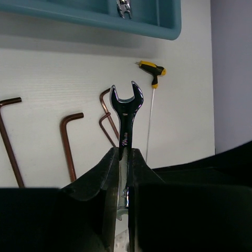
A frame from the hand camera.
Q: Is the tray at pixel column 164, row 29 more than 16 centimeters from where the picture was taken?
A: yes
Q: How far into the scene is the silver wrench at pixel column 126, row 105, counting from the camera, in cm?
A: 12.9 centimeters
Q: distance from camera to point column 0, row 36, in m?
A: 0.294 meters
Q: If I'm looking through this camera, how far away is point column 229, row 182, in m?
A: 0.156 meters
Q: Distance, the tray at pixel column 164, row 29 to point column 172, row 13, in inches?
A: 1.9 inches
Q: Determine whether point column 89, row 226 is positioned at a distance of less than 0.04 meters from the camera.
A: no
